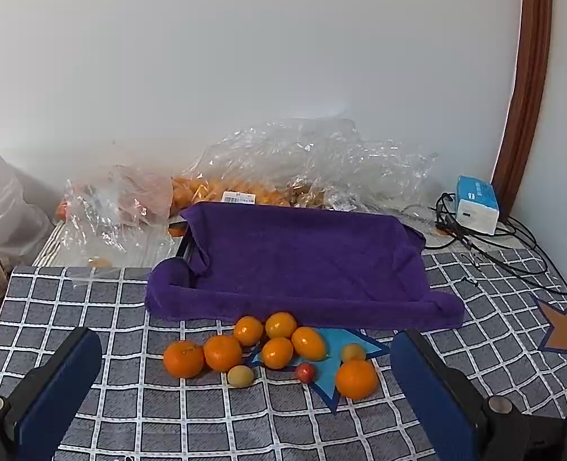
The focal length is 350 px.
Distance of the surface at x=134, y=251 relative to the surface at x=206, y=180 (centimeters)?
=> 19.1 cm
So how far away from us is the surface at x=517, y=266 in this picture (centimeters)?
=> 53.0 cm
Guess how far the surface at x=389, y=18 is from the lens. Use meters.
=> 0.540 m
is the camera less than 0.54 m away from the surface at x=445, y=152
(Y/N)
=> N
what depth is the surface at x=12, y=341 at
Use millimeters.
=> 302 mm
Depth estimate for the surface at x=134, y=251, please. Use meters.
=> 0.453 m
